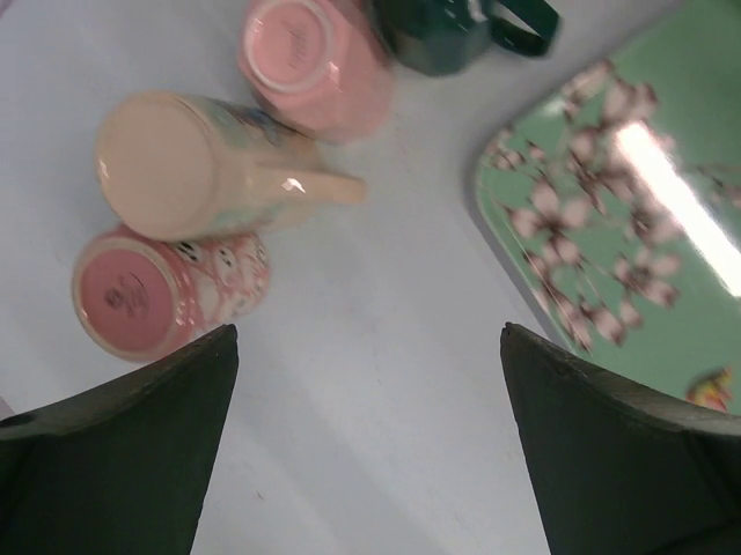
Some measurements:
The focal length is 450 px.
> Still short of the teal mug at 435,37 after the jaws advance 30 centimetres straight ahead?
no
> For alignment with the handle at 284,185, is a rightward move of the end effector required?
no
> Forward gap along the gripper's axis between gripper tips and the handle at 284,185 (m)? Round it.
0.13 metres
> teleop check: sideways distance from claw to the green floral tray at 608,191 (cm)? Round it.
17 centimetres to the right
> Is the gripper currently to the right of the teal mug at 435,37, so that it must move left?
no
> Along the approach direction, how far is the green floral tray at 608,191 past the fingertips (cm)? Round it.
17 centimetres
